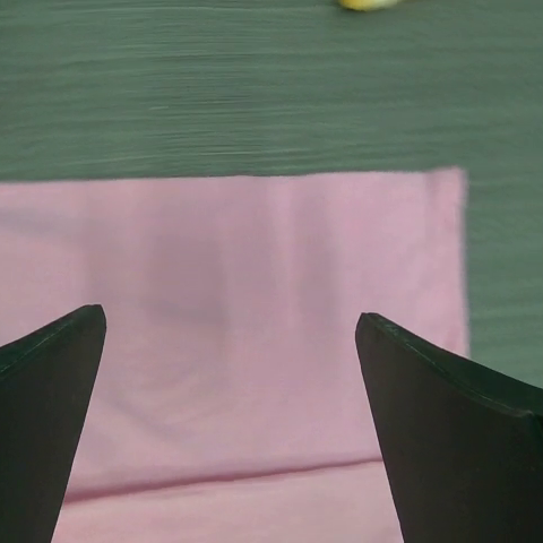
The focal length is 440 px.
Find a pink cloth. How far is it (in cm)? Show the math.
Location: (235, 283)
Edges: (165, 180), (174, 485)
Size in the image = sqrt((174 - 165)**2 + (485 - 180)**2) = 305 px
Real size ~ 18.6 cm
Distance from the camera = focal length * real size / size in the image = 440 * 18.6 / 305 = 26.8 cm
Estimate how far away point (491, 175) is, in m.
0.302
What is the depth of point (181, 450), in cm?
26.6
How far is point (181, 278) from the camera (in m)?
0.274
